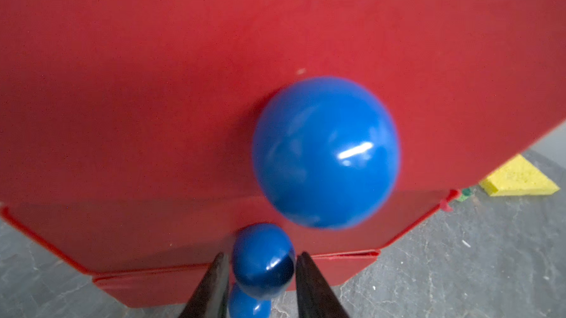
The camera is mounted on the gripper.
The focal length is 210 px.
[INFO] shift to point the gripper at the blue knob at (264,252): Right 0.0 inches; up 0.3 inches.
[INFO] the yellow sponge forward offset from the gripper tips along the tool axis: 7.4 inches.
